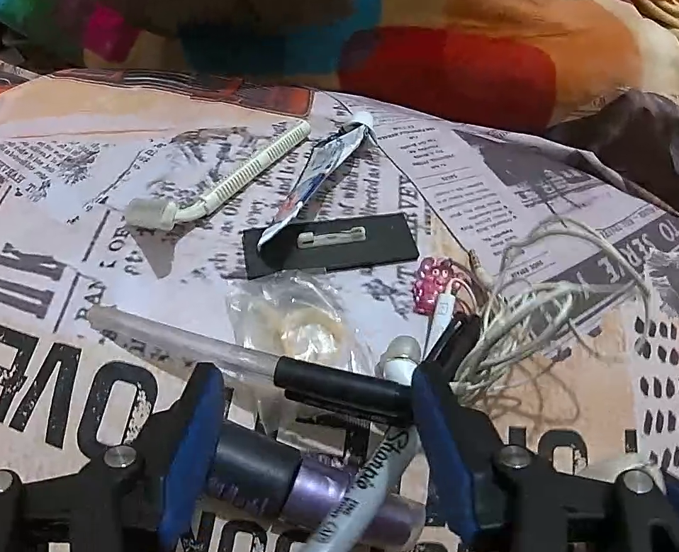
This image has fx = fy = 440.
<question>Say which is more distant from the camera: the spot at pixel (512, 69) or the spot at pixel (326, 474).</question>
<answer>the spot at pixel (512, 69)</answer>
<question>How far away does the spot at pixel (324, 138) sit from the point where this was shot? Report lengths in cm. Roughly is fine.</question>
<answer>around 23 cm</answer>
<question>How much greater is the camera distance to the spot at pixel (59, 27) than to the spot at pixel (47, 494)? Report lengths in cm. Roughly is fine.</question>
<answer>around 29 cm</answer>
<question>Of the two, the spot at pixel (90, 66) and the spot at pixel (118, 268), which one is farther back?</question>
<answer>the spot at pixel (90, 66)</answer>
